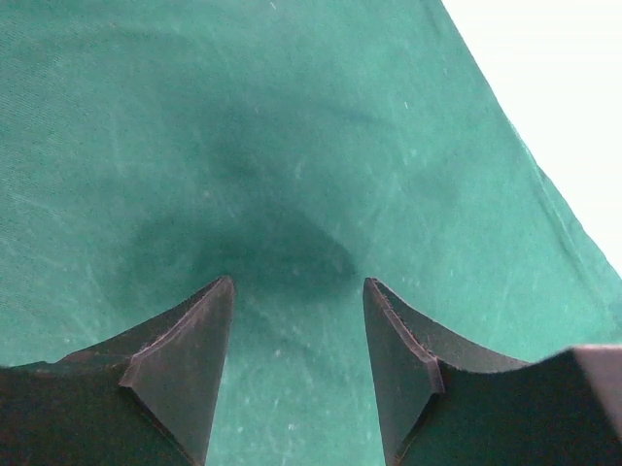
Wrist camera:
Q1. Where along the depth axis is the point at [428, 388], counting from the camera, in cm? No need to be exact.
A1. 7cm

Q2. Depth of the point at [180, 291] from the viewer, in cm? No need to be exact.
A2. 15cm

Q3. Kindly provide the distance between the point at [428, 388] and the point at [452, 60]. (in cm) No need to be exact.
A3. 13cm

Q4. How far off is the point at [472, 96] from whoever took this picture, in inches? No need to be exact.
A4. 6in

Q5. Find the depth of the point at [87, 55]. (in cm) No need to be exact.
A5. 13cm

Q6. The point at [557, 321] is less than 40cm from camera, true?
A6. Yes

